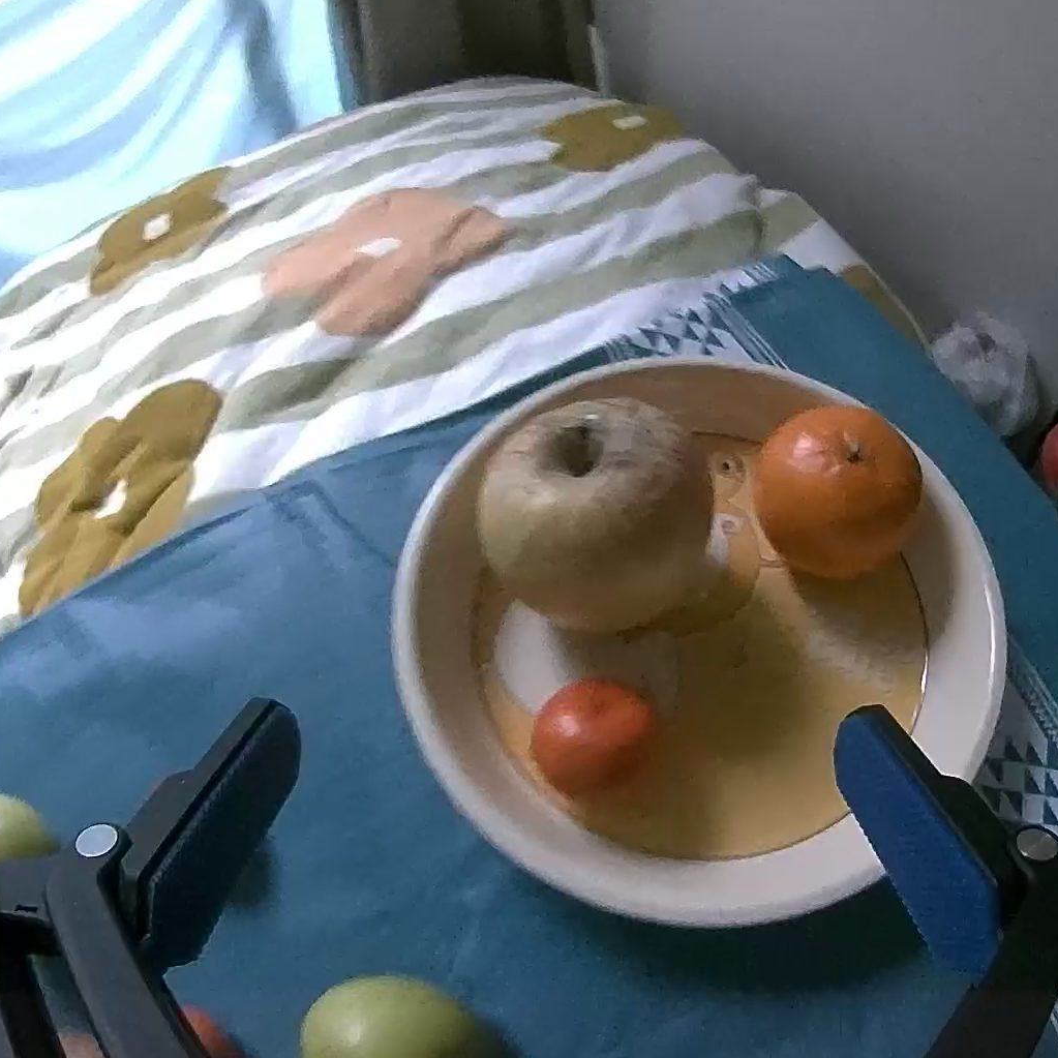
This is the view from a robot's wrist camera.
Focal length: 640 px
Disregarding distance from the camera, which is smaller: the pale apple or the small tangerine? small tangerine
When the cream bowl near (985, 635) is moved to the pale apple, does it go right or left in the photo? left
The pale apple is fixed in place; which horizontal direction should the blue cloth near (324, 615) be shifted to reach it? right
quick one: does the blue cloth near (324, 615) move right or left to get to the small tangerine? right
In the image, going from the pale apple to the small tangerine, is the direction up or down? down
